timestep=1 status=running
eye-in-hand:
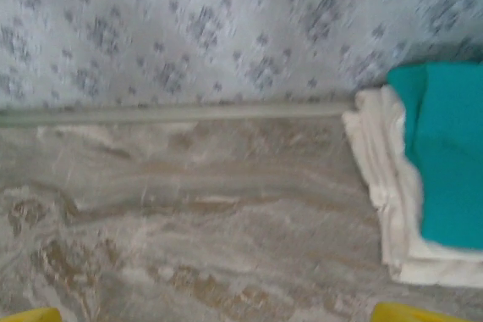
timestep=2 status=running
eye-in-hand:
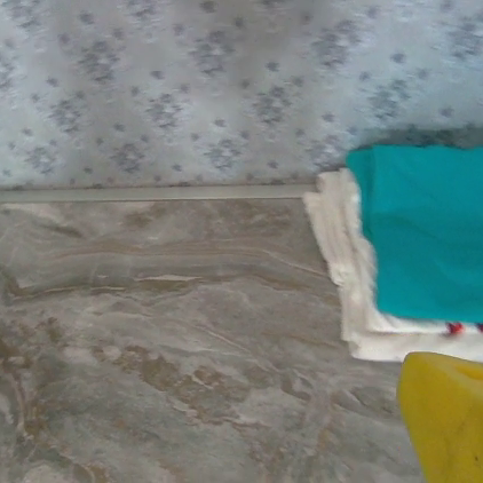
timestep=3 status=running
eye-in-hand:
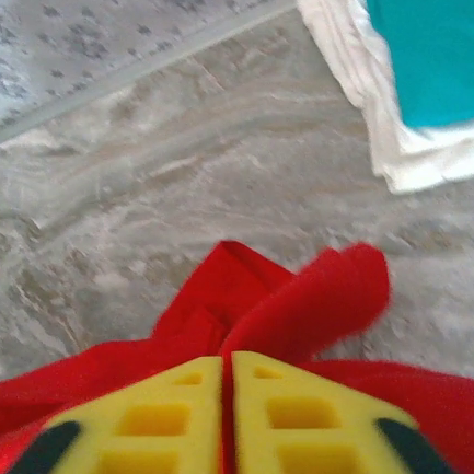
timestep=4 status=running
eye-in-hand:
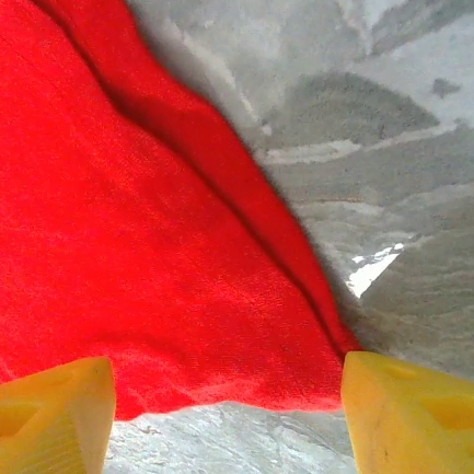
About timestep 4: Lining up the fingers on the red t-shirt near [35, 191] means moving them 56 millimeters to the left and 24 millimeters up.
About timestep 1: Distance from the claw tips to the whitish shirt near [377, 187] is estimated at 282 millimeters.
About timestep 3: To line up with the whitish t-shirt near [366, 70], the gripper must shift right.
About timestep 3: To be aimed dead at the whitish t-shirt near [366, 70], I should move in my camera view up.
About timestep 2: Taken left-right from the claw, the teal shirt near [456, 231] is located 238 millimeters to the right.
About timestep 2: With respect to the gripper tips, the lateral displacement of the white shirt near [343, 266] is 151 millimeters to the right.
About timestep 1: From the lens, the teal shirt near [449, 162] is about 287 millimeters away.
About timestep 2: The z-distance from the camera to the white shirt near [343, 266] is 416 millimeters.
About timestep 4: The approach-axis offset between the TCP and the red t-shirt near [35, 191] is 48 millimeters.
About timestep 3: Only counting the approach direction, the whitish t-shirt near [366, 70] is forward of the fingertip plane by 243 millimeters.
